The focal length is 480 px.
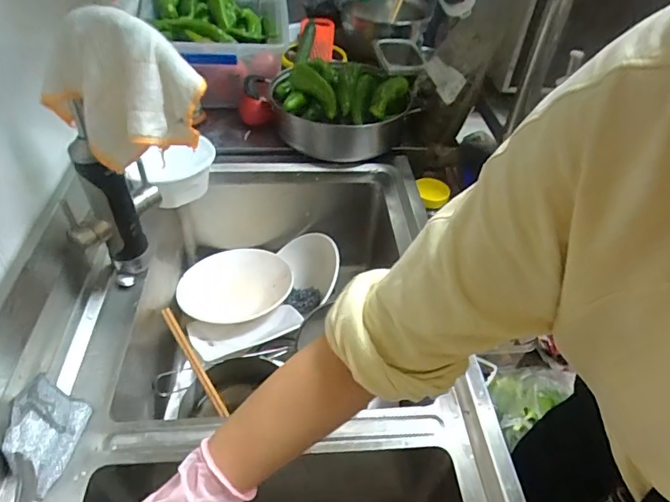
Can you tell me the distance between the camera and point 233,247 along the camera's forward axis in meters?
1.077

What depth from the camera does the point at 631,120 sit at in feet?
0.709

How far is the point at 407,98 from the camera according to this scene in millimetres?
1034

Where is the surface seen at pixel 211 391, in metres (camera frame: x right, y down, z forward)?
(-0.203, 0.233, 0.785)

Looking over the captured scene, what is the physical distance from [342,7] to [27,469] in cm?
145.8

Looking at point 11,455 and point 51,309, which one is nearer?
point 11,455

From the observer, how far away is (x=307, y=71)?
949mm

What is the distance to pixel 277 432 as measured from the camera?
0.371m

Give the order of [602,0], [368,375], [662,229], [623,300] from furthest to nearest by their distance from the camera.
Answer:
[602,0] → [368,375] → [623,300] → [662,229]

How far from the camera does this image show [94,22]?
19.07 inches

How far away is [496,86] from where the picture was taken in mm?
957

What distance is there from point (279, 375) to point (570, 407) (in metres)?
0.492

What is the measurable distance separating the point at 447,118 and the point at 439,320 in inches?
32.17

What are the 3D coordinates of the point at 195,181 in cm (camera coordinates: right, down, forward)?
(-24.7, -12.3, 84.3)

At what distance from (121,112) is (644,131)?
49.8 cm

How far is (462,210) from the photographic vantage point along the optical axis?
0.301m

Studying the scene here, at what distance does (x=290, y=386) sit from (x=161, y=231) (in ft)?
2.369

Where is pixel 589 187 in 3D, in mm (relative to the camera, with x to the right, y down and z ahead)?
(125, -31, 233)

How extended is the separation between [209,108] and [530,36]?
68.6cm

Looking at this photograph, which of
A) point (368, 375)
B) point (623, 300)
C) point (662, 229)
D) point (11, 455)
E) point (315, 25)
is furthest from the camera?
point (315, 25)

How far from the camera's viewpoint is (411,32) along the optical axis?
4.483 feet

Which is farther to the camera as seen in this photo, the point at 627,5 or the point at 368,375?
the point at 627,5

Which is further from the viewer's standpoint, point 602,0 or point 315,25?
point 315,25
